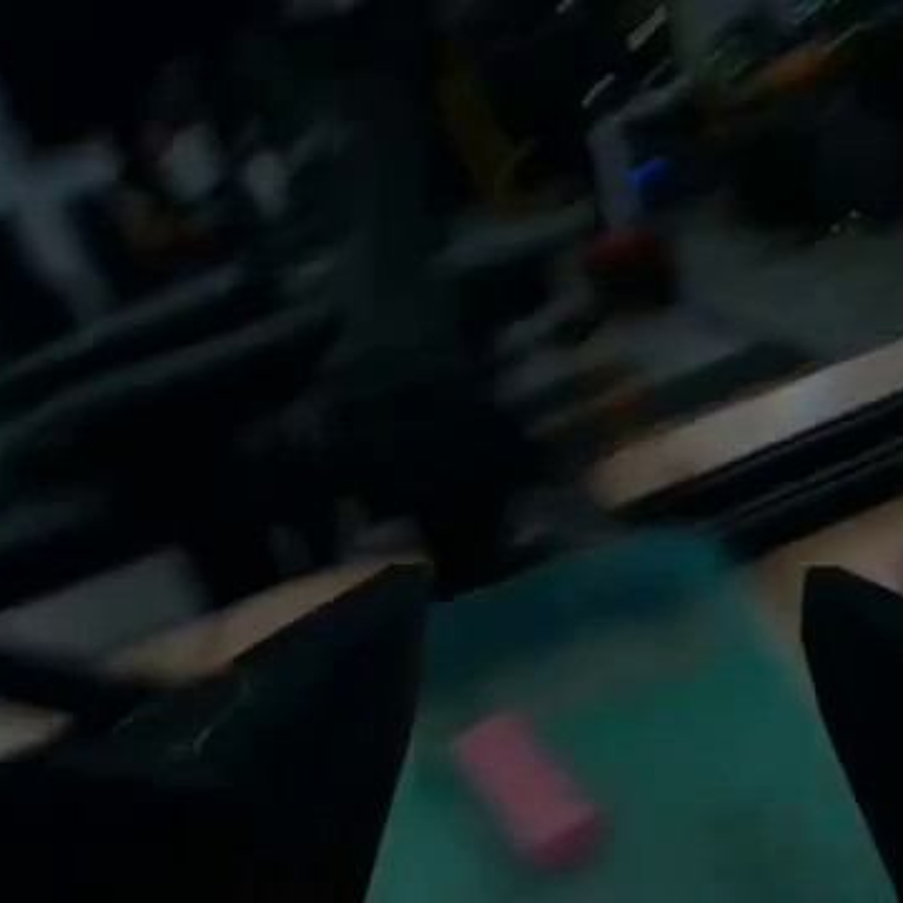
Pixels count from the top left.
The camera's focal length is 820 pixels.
Query: In image terms, is the green tray at (620, 643) left of the end effector? Return JSON.
Result: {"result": false}
Query: Distance the end effector must still advance to draw level with the green tray at (620, 643) (millimeters)? Return JSON.
Result: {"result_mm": 224}
Query: depth of the pink block at (548, 816)
[millimeters] Return JSON.
Result: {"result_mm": 288}
